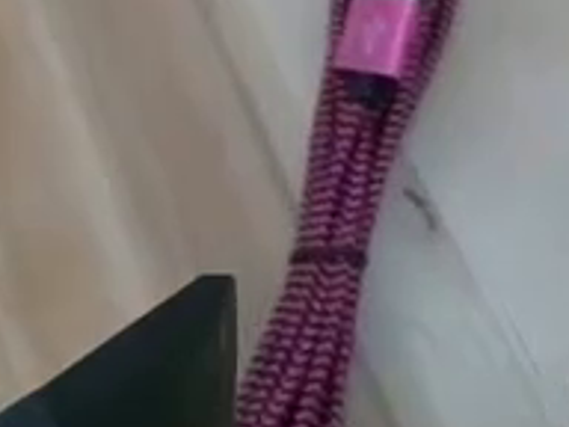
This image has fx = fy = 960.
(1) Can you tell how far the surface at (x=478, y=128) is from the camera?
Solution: 8 inches
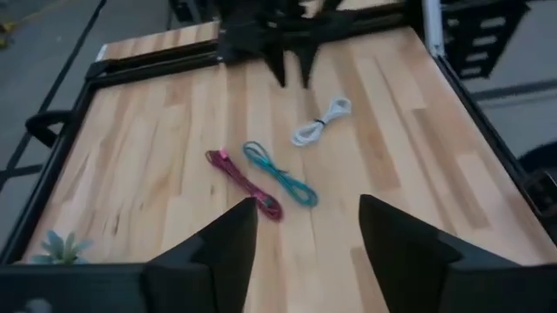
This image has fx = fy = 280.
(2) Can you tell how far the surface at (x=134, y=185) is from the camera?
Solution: 19 inches
